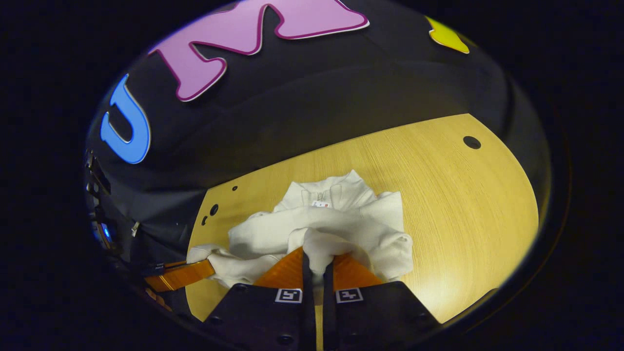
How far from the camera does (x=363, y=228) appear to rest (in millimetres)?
238

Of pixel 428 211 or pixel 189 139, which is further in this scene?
pixel 189 139

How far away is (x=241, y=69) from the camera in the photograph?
183 mm

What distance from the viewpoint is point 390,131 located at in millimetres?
392

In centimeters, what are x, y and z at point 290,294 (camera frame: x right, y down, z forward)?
(-1.2, 7.0, 6.3)

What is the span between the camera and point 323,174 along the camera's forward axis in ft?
1.295

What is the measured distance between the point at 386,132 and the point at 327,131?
0.175 metres

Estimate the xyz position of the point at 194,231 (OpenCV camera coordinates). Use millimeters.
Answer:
(-486, 242, 471)

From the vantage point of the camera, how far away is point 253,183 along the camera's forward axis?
0.486 metres

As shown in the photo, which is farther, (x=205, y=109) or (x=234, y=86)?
(x=205, y=109)

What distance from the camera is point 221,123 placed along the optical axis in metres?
0.284

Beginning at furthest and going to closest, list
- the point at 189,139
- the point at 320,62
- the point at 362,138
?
the point at 362,138 > the point at 189,139 > the point at 320,62

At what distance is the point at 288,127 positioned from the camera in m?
0.348

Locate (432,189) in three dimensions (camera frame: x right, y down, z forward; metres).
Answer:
(0.238, 0.022, 0.247)

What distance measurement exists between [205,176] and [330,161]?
449 mm

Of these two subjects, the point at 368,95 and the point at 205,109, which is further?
the point at 368,95

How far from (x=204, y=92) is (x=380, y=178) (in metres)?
0.414

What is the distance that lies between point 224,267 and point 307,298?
0.527 ft

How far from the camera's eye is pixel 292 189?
38.8 centimetres

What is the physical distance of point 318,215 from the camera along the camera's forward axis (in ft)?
0.957

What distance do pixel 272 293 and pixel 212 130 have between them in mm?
374

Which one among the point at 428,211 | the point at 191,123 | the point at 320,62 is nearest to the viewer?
the point at 320,62

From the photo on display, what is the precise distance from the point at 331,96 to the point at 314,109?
0.049 meters
